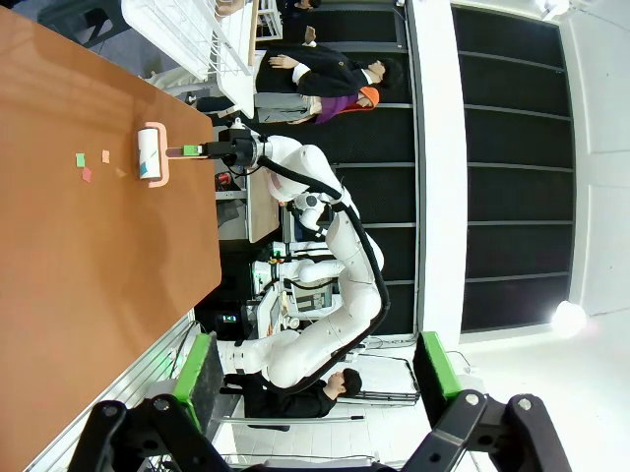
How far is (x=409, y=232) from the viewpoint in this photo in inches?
144.81

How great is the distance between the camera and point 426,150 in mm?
3300

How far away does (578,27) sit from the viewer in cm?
266.1

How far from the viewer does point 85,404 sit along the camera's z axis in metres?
0.445

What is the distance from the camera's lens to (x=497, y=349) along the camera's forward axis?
337.4cm

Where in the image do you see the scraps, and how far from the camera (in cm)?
[80,159], 48.6 cm

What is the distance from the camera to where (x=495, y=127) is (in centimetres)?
336.5

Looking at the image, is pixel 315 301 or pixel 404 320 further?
pixel 404 320

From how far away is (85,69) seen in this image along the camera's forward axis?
1.535 ft

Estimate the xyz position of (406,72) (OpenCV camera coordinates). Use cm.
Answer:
(95.6, -177.2, 337.4)

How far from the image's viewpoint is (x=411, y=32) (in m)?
3.173

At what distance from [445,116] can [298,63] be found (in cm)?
186.3

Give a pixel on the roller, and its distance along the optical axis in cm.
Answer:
(150, 155), 65.1 cm

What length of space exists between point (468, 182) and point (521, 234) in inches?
35.14

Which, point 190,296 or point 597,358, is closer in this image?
point 190,296

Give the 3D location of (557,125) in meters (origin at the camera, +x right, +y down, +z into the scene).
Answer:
(2.799, -1.337, 3.292)

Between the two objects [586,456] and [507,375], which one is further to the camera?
[507,375]

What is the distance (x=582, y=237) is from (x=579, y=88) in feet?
5.643

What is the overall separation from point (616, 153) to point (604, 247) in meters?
0.992
